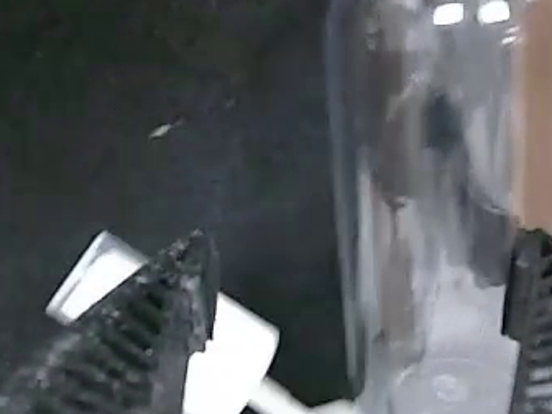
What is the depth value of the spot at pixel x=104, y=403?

9.7 cm

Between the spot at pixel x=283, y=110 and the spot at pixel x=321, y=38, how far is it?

1.7 cm

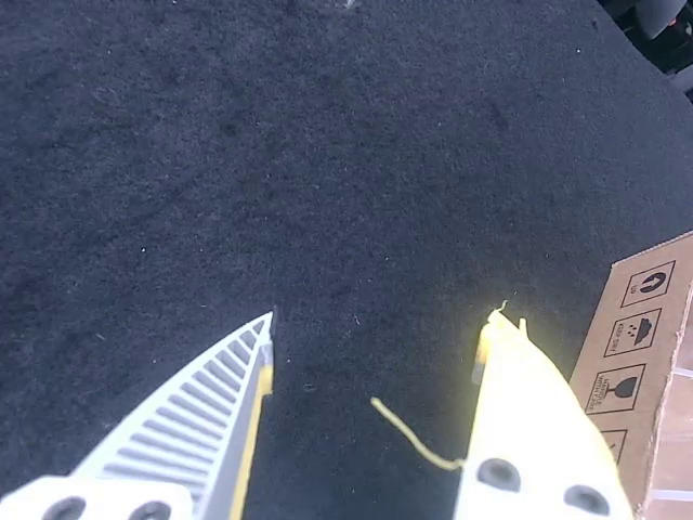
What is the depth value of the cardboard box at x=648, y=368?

19.7 cm

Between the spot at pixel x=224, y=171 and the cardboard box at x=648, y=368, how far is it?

18.5 cm

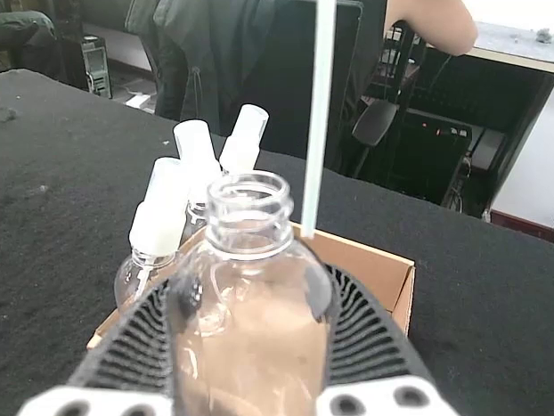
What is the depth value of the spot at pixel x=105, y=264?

34.2 cm

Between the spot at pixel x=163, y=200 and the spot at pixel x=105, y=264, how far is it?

18.6 cm

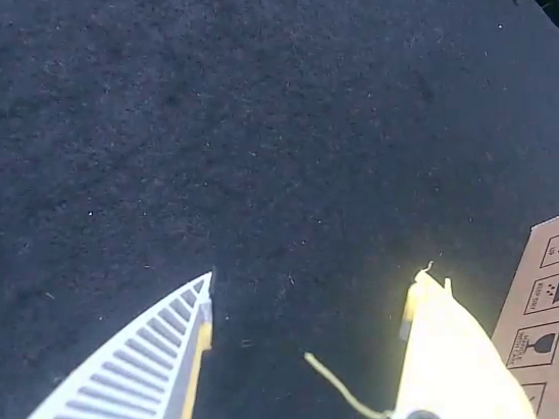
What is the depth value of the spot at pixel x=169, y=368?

9.8 cm

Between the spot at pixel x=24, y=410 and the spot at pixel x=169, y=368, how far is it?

7.3 cm

